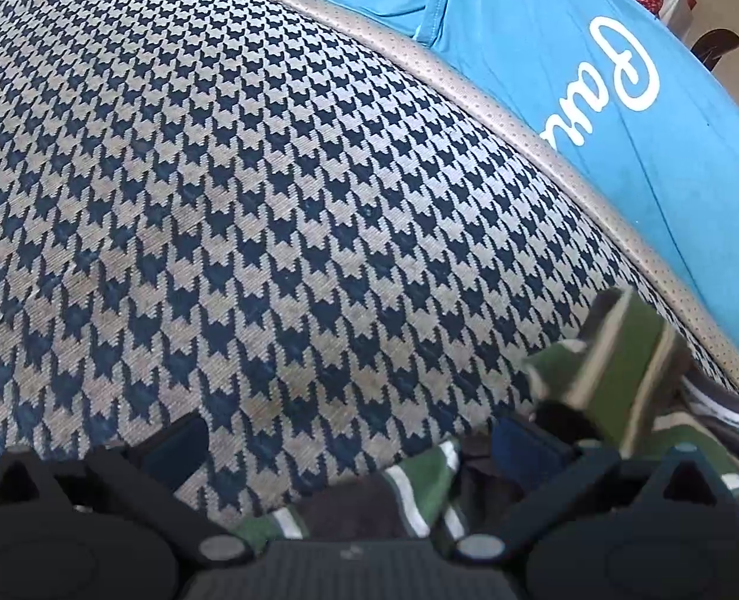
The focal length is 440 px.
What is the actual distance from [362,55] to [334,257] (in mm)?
223

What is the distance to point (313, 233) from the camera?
0.740 feet

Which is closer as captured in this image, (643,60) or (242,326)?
(242,326)

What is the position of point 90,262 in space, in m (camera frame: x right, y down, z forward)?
(-0.128, -0.018, 0.172)

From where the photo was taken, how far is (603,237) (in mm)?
325

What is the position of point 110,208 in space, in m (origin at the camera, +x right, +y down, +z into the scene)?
(-0.131, -0.048, 0.193)

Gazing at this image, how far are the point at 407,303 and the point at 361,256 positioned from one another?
0.112 feet

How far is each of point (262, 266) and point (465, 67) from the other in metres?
0.275

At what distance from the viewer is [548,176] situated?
333mm

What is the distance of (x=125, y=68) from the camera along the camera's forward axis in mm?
244

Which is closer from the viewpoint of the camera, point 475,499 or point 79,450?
point 79,450

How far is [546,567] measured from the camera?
5.1 cm

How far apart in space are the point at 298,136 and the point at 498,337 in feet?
0.551

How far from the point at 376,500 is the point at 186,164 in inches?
7.77

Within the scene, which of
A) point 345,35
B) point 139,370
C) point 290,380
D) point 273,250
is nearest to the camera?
point 139,370

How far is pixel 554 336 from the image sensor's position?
0.244 meters

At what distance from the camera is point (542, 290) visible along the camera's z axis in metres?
0.259

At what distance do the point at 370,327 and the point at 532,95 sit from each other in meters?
0.270

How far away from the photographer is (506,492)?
0.180 meters

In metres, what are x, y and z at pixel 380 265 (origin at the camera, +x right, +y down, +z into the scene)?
(0.006, -0.018, 0.229)

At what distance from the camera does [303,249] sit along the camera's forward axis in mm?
219

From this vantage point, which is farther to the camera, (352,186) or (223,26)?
(223,26)

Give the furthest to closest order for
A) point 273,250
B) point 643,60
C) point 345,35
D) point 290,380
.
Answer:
point 345,35
point 643,60
point 273,250
point 290,380
